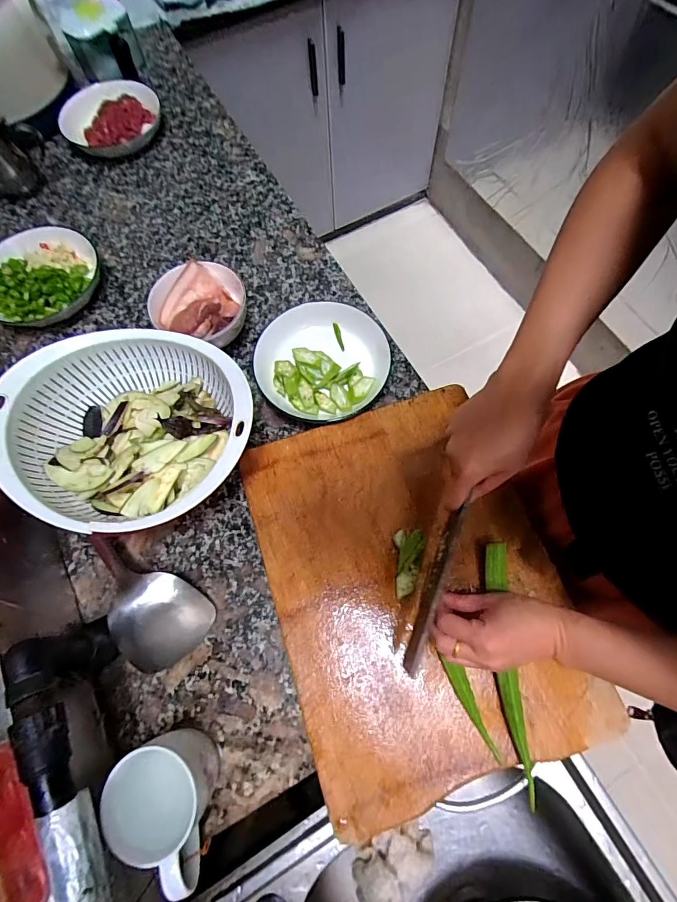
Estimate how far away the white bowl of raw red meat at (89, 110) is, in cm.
72.7
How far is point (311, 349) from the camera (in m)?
0.518
